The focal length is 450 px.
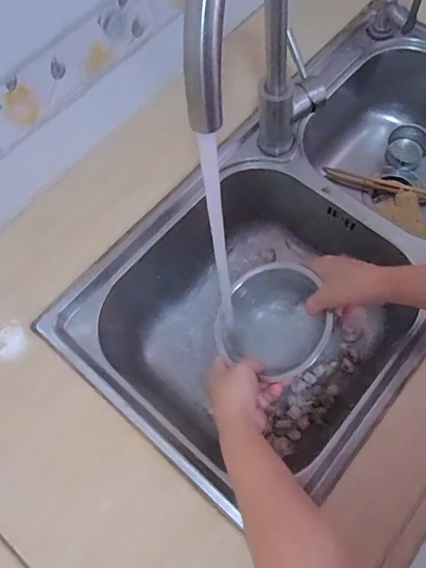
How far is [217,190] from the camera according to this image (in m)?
0.370

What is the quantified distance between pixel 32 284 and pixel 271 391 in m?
0.330

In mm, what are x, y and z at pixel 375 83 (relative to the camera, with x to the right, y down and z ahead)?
(267, -328, 704)

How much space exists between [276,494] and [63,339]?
0.299 m

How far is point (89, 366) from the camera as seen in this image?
21.10 inches

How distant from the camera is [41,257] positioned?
61.2cm

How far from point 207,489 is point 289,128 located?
44.7 cm

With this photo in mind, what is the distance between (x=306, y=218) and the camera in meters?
0.653

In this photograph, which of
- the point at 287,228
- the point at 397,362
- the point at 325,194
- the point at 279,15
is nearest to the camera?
the point at 279,15

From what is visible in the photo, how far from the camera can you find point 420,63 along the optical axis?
0.661m

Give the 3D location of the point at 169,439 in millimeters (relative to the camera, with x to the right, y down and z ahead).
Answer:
(-43, 165, 496)

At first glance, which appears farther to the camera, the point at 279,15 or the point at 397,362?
the point at 397,362

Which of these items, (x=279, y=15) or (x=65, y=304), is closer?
(x=279, y=15)

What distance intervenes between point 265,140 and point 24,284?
36.4cm

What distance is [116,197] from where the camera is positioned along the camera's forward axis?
0.618 metres

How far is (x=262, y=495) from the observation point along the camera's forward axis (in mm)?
379

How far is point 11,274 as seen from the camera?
23.82 inches

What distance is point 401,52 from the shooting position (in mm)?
660

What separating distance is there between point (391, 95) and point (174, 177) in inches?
15.75

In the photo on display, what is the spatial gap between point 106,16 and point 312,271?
14.99 inches

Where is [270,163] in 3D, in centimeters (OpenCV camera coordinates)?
(8.2, -16.8, 61.6)

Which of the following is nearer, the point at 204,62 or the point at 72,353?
the point at 204,62

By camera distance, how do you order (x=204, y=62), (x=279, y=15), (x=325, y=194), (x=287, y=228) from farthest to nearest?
(x=287, y=228) > (x=325, y=194) > (x=279, y=15) > (x=204, y=62)
